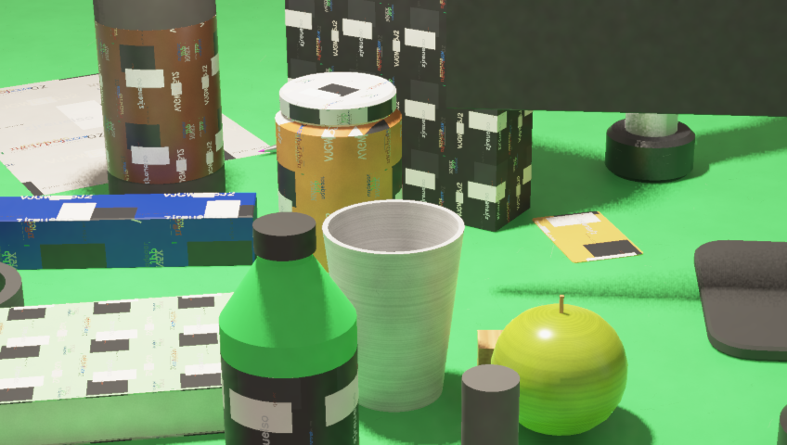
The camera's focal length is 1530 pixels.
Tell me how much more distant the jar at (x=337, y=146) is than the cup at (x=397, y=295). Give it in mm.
169 mm.
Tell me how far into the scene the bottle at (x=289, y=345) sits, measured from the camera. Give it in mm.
714 mm.
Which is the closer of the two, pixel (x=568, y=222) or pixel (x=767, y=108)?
Pixel (x=767, y=108).
